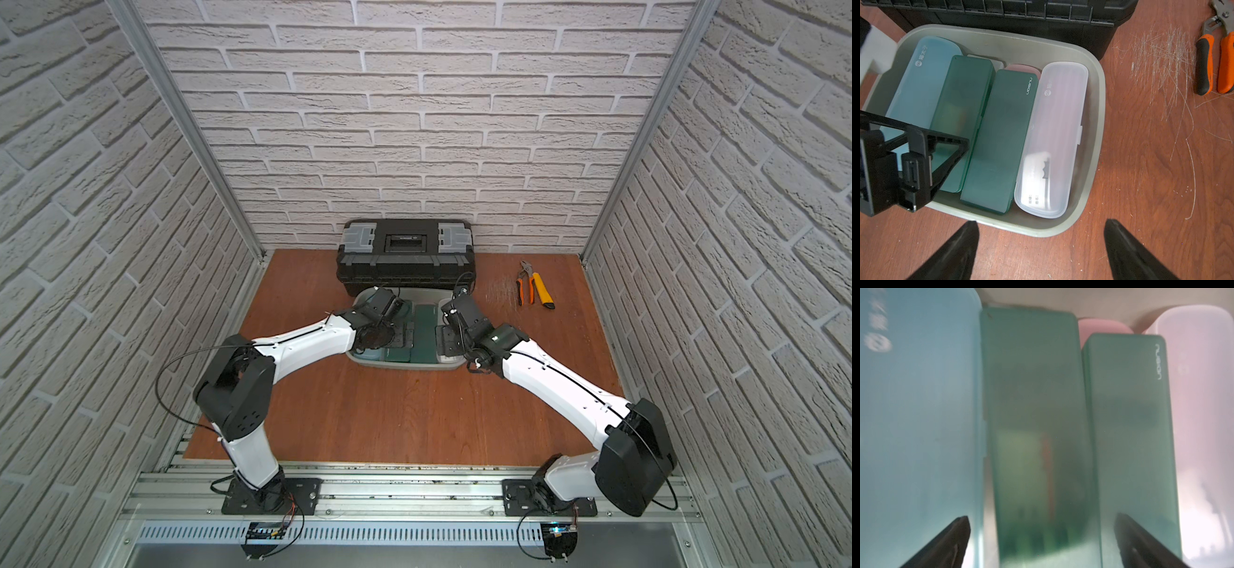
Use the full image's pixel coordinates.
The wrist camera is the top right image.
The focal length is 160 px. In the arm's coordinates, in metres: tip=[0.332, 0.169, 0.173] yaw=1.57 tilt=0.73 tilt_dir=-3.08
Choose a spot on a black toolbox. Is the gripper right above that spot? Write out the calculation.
Black toolbox: pixel (994, 12)
Where the gripper would land: (1049, 207)
Error right in the image ≈ -0.074 m
Error up in the image ≈ 0.237 m
Image right, in the arm's axes = (cos(yaw), sin(yaw)) = (cos(1.57), sin(1.57)) = (0.001, 1.000)
Image up, in the arm's axes = (-sin(yaw), cos(yaw)) = (-1.000, 0.001)
Move = error right * image right + error up * image up = -0.074 * (0.001, 1.000) + 0.237 * (-1.000, 0.001) = (-0.237, -0.074) m
New position = tip + move = (0.332, 0.169) + (-0.237, -0.074) = (0.095, 0.095) m
Length of the move = sqrt((-0.237)^2 + (-0.074)^2) = 0.248 m
Lined up (within 0.02 m)? 0.248 >= 0.02, so no
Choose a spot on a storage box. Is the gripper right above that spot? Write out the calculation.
Storage box: pixel (1098, 137)
Where the gripper would land: (1049, 207)
Error right in the image ≈ 0.063 m
Error up in the image ≈ 0.083 m
Image right, in the arm's axes = (cos(yaw), sin(yaw)) = (cos(1.57), sin(1.57)) = (0.001, 1.000)
Image up, in the arm's axes = (-sin(yaw), cos(yaw)) = (-1.000, 0.001)
Move = error right * image right + error up * image up = 0.063 * (0.001, 1.000) + 0.083 * (-1.000, 0.001) = (-0.083, 0.063) m
New position = tip + move = (0.332, 0.169) + (-0.083, 0.063) = (0.249, 0.232) m
Length of the move = sqrt((-0.083)^2 + 0.063^2) = 0.104 m
Lined up (within 0.02 m)? 0.104 >= 0.02, so no
